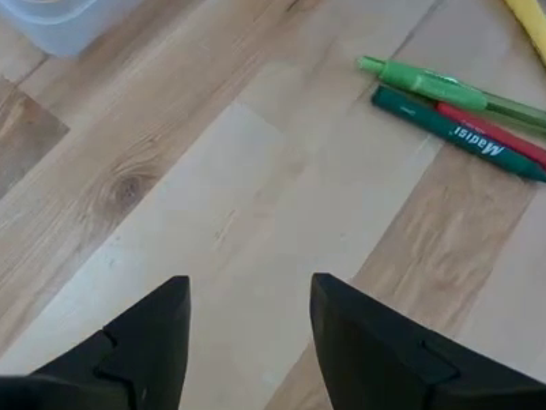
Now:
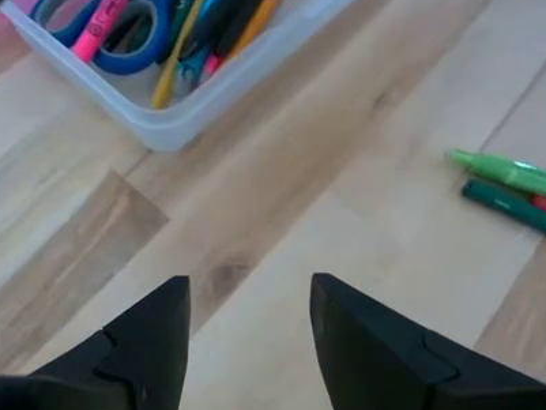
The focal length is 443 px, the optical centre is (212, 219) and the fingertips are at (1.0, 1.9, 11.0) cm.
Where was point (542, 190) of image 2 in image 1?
[445, 96]
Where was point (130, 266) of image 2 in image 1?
[26, 180]
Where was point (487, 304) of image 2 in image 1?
[388, 209]
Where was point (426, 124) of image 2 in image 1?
[340, 29]
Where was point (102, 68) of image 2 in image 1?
out of view
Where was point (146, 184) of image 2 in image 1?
[42, 92]
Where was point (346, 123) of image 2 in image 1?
[259, 27]
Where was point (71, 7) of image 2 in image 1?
out of view
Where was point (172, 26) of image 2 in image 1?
out of view
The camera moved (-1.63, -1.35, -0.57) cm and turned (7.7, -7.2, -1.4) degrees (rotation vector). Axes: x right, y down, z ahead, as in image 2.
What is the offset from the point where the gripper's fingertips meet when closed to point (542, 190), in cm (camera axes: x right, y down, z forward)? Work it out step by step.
Match in image 1: (445, 96)
Lens distortion: small
With the camera's turn undone = (445, 96) rotated by (-7.7, 7.2, 1.4) degrees = (516, 158)
Disparity in y = 158 - 190 = -32 px
Pixels from centre = 158 - 219 = -61 px
Depth = (focal length · move down - pixels from centre · move ahead) / disparity = (443 · (-1.35) - (-61) · (-0.57)) / (-32) = (-598.05 - 34.77) / (-32) = -632.82 / (-32) = 19.8 cm
Right of the camera ≈ 15.0 cm
Down from the camera ≈ -1.3 cm
Offset = (right, down, depth) - fingertips = (15.0, -1.3, 19.8) - (1.0, 1.9, 11.0) = (14.0, -3.2, 8.8) cm
Between the fingers? no
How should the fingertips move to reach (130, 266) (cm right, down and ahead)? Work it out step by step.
Match in image 1: (26, 180)
Lens distortion: small
With the camera's turn undone = (26, 180) rotated by (-7.7, 7.2, 1.4) degrees = (89, 236)
Disparity in x = 89 - 130 = -41 px
Pixels from centre = 89 - 212 = -123 px
Depth = (focal length · move right - pixels from centre · move ahead) / disparity = (443 · (-1.63) - (-123) · (-0.57)) / (-41) = (-722.09 - 70.11) / (-41) = -792.2 / (-41) = 19.3 cm
Right of the camera = (x - centre x) · depth / focal length = (130 - 212) · 19.3 / 443 = -3.6 cm
Down from the camera = (y - centre y) · depth / focal length = (266 - 219) · 19.3 / 443 = 2.0 cm
Offset = (right, down, depth) - fingertips = (-3.6, 2.0, 19.3) - (1.0, 1.9, 11.0) = (-4.6, 0.1, 8.3) cm
Between the fingers? no
